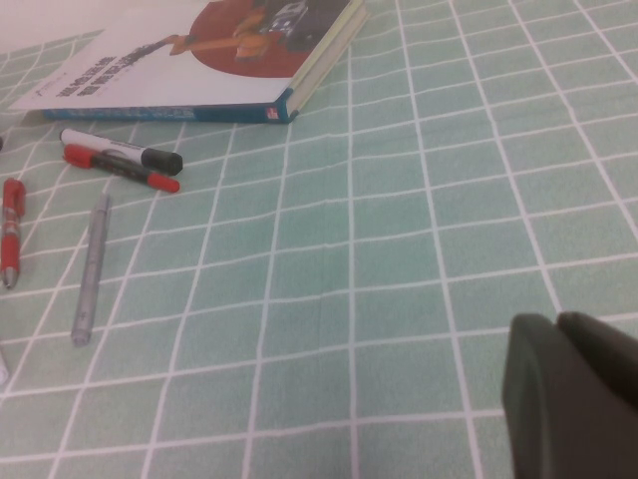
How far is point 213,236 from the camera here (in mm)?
382

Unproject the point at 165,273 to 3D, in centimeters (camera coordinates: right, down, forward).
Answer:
(-8.8, 1.7, 36.6)

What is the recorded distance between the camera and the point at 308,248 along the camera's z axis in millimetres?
354

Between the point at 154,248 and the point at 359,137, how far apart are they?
162 mm

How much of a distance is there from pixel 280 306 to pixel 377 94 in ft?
0.72

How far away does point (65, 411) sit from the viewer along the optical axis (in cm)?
30.1

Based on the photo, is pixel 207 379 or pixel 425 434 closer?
pixel 425 434

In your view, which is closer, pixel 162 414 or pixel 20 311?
pixel 162 414

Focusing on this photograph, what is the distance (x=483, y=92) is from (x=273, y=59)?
0.17 metres

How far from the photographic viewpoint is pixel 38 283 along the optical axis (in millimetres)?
387

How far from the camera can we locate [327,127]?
0.45m

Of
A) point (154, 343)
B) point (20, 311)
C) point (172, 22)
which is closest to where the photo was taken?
point (154, 343)

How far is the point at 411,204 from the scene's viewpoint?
361mm

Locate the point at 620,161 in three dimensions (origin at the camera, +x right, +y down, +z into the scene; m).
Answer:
(0.174, -0.048, 0.341)

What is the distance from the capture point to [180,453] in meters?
0.27

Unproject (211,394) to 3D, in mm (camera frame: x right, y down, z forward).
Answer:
(-47, 71, 288)

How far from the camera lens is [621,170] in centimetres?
33.5

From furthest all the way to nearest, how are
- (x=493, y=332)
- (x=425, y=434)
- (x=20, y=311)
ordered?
1. (x=20, y=311)
2. (x=493, y=332)
3. (x=425, y=434)

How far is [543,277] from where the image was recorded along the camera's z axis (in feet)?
0.96

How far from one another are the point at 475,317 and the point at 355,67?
0.29 metres

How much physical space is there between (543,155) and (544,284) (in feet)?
0.35

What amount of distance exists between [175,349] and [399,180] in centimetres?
17.2
